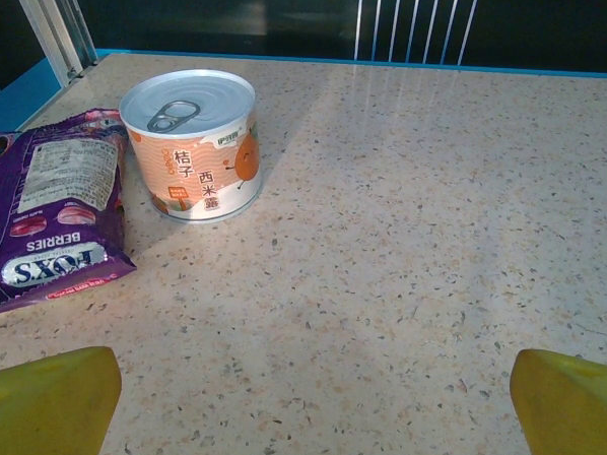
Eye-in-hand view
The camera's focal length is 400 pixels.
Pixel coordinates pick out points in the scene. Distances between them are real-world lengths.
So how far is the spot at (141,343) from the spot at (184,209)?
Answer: Approximately 0.082 m.
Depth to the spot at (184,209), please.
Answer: Approximately 0.236 m.
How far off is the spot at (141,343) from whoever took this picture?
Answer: Approximately 0.187 m.
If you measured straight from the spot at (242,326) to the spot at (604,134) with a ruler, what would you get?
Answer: Approximately 0.316 m.
